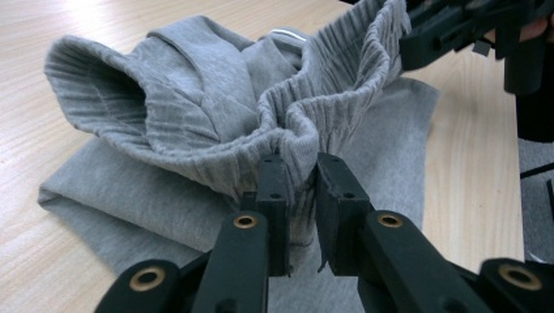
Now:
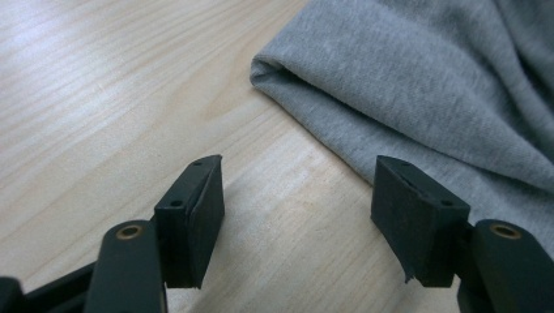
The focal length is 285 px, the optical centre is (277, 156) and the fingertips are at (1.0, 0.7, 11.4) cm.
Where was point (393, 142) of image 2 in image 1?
[157, 248]
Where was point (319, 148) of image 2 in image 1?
[95, 261]
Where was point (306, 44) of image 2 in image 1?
[81, 173]
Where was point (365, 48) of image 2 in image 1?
[125, 174]
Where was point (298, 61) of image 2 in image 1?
[71, 188]
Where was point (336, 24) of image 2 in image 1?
[108, 154]
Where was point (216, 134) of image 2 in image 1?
out of view
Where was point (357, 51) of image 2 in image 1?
[118, 176]
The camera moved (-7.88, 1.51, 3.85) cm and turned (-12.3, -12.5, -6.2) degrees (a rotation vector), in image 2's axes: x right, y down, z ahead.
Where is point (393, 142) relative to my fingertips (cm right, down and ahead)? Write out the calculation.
In image 1: (157, 248)
Lens distortion: small
Corrected for the turn = (157, 248) rotated by (12.3, 12.5, 6.2) degrees = (223, 171)
Disparity in x = 223 - 393 = -170 px
Pixels from centre = 223 - 277 = -54 px
Depth = (focal length × move right - pixels from centre × move ahead) / disparity = (285 × (-7.88) - (-54) × 3.85) / (-170) = (-2245.8 - (-207.9)) / (-170) = -2037.9 / (-170) = 12.0 cm
Right of the camera = (x - centre x) × depth / focal length = (393 - 277) × 12.0 / 285 = 4.9 cm
Down from the camera = (y - centre y) × depth / focal length = (142 - 156) × 12.0 / 285 = -0.6 cm
Offset = (right, down, depth) - fingertips = (4.9, -0.6, 12.0) - (1.0, 0.7, 11.4) = (3.9, -1.3, 0.6) cm
Between the fingers? maybe
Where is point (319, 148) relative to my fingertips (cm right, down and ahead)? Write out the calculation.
In image 1: (95, 261)
Lens distortion: small
Corrected for the turn = (95, 261) rotated by (12.3, 12.5, 6.2) degrees = (173, 175)
Disparity in x = 173 - 319 = -146 px
Pixels from centre = 173 - 277 = -104 px
Depth = (focal length × move right - pixels from centre × move ahead) / disparity = (285 × (-7.88) - (-104) × 3.85) / (-146) = (-2245.8 - (-400.4)) / (-146) = -1845.4 / (-146) = 12.6 cm
Right of the camera = (x - centre x) × depth / focal length = (319 - 277) × 12.6 / 285 = 1.9 cm
Down from the camera = (y - centre y) × depth / focal length = (148 - 156) × 12.6 / 285 = -0.4 cm
Offset = (right, down, depth) - fingertips = (1.9, -0.4, 12.6) - (1.0, 0.7, 11.4) = (0.9, -1.1, 1.2) cm
Between the fingers? no
